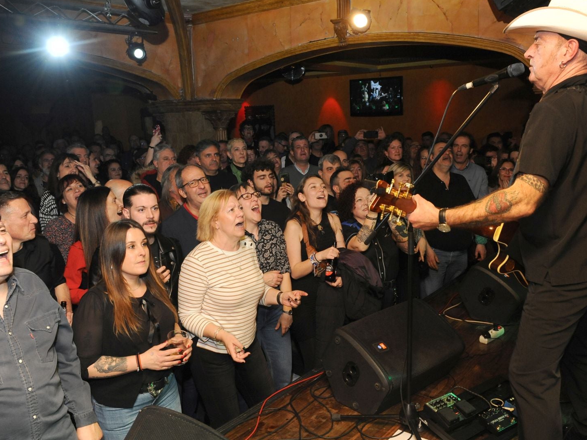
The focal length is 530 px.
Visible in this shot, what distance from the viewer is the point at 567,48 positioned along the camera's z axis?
75.3 inches

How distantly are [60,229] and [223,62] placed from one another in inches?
166

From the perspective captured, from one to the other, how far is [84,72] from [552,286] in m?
13.1

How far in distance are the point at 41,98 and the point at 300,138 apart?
36.1 feet

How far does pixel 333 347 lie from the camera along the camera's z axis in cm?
266

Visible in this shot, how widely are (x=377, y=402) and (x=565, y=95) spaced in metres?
1.51

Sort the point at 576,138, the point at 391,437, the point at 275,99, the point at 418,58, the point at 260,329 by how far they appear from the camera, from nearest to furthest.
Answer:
the point at 576,138 < the point at 391,437 < the point at 260,329 < the point at 418,58 < the point at 275,99

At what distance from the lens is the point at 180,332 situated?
96.5 inches

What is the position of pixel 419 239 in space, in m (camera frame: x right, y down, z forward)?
(0.90, 0.14, 3.78)

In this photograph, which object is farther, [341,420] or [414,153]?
[414,153]

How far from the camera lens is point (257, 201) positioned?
3.15 m

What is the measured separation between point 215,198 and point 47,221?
1.83 metres

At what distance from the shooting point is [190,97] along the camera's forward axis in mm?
7380

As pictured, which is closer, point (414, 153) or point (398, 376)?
point (398, 376)

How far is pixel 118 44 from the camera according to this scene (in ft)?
23.0

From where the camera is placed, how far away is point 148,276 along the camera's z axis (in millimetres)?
2420

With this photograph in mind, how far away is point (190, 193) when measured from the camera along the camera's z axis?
345 centimetres

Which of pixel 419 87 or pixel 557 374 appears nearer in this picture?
pixel 557 374

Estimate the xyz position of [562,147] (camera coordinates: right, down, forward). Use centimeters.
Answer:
(90, -25, 177)

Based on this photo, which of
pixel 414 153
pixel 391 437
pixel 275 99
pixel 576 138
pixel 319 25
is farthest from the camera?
pixel 275 99

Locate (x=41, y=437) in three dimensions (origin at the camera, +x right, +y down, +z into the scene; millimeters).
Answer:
(-842, 727, 1809)

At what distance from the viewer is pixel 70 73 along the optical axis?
13.3 metres

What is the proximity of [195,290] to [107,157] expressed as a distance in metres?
6.24
